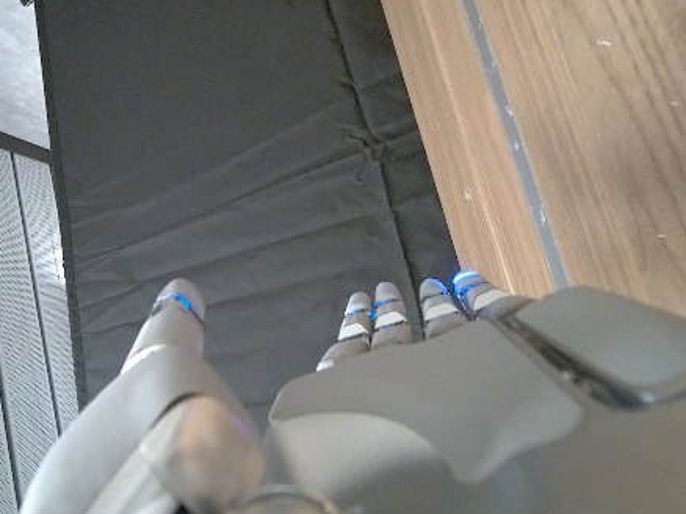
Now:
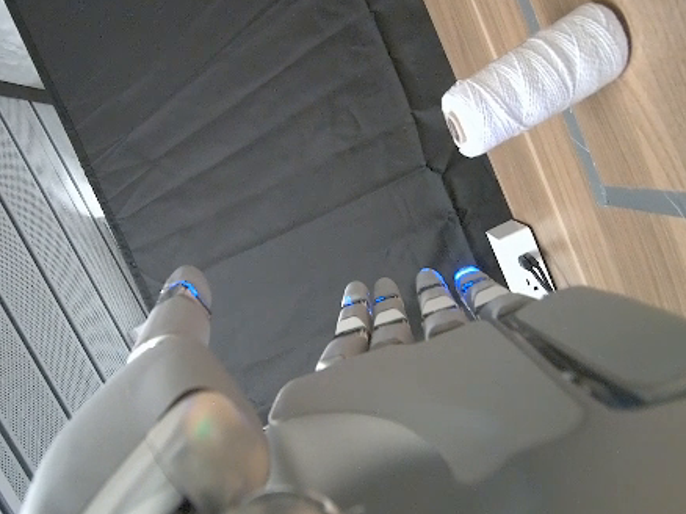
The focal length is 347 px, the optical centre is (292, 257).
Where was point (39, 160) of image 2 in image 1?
[38, 225]
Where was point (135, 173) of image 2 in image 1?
[116, 291]
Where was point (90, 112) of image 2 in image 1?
[89, 217]
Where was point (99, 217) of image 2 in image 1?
hidden
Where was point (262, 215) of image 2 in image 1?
[239, 380]
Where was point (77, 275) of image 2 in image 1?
[32, 353]
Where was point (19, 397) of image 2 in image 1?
out of view
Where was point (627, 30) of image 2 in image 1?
out of view
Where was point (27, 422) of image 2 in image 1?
out of view
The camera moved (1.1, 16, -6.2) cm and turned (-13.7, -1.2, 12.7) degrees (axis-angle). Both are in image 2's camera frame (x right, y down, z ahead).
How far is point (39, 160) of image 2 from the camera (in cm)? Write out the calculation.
Same point in image 1: (38, 225)
Lens distortion: small, but non-square pixels can throw off triangulation
Estimated depth ~ 167.7 cm
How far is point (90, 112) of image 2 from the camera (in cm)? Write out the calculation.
Same point in image 1: (89, 217)
Lens distortion: small, but non-square pixels can throw off triangulation
Estimated depth ~ 88.5 cm
